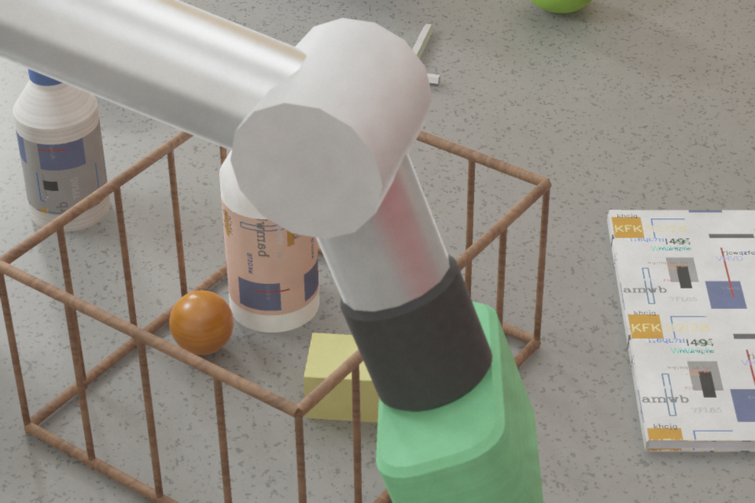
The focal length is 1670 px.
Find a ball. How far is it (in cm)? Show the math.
Position in the image: (201, 322)
Endpoints: (173, 308), (230, 336)
Span in the image = √((230 − 173)² + (336 − 308)²) = 64 px
True span ≈ 4.2 cm
Distance = focal length × true span / span in the image = 1670 × 4.2 / 64 = 109.6 cm
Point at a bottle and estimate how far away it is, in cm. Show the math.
Position in the image: (60, 150)
Endpoints: (19, 150), (102, 137)
Span in the image = √((102 − 19)² + (150 − 137)²) = 84 px
True span ≈ 6.0 cm
Distance = focal length × true span / span in the image = 1670 × 6.0 / 84 = 119.3 cm
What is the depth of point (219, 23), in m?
0.627
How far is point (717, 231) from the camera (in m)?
1.207
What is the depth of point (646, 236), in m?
1.203
